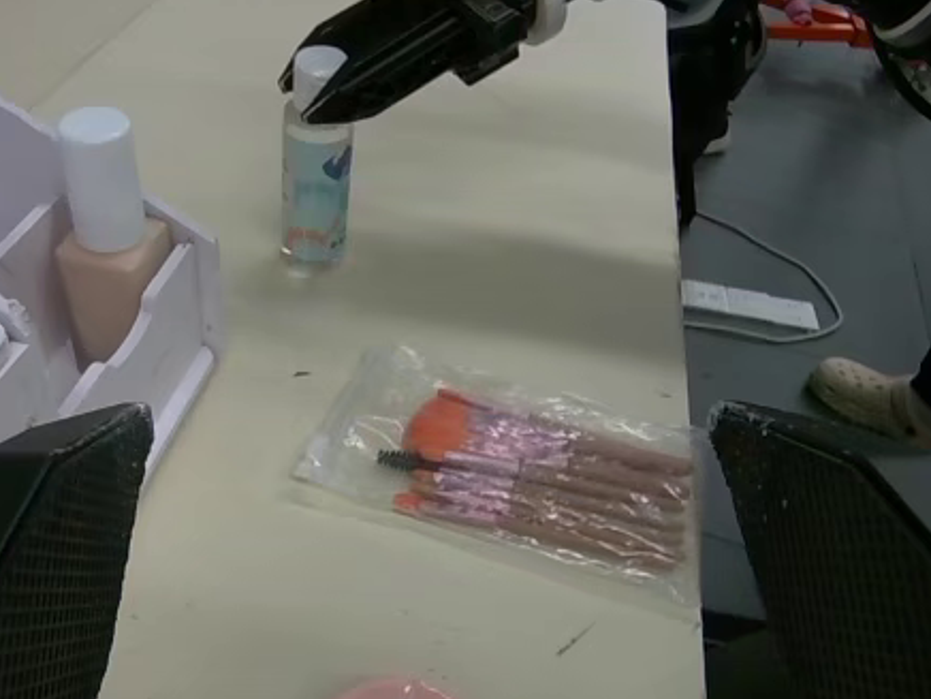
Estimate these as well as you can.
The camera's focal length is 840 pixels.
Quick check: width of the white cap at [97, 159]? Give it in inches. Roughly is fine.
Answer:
1 inch
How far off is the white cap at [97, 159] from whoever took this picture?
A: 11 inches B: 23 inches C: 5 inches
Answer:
A
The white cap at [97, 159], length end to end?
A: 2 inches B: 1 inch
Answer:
A
